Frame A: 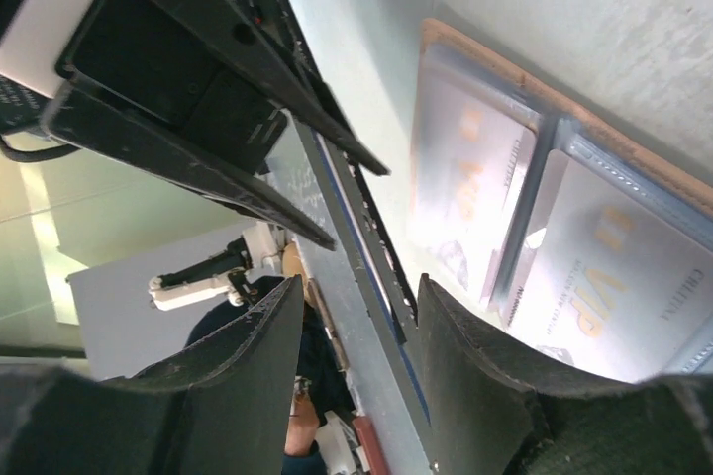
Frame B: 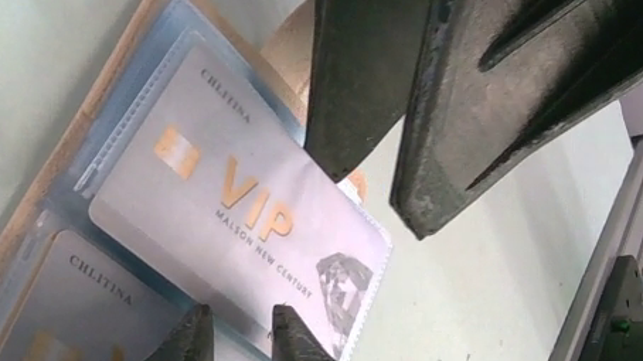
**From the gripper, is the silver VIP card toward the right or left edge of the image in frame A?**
right

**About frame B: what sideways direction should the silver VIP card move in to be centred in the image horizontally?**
right

